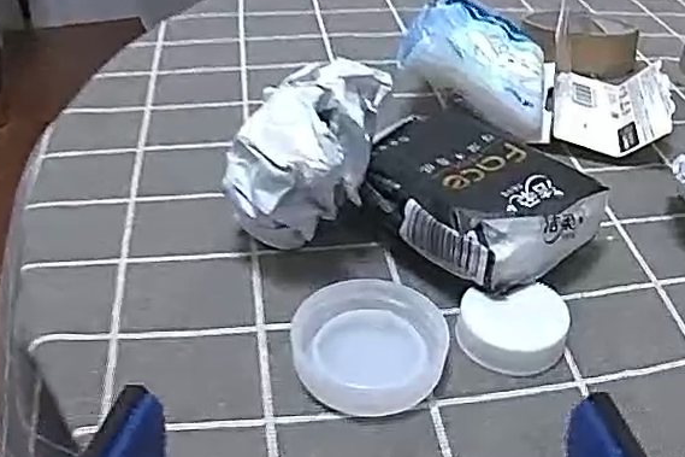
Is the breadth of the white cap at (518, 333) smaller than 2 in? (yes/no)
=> yes
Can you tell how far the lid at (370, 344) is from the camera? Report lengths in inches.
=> 7.5 in or so.
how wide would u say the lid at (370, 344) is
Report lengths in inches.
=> 1.6 in, roughly.
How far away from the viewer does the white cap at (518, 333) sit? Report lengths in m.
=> Looks like 0.190 m.
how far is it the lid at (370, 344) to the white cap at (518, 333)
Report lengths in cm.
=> The distance is about 3.9 cm.
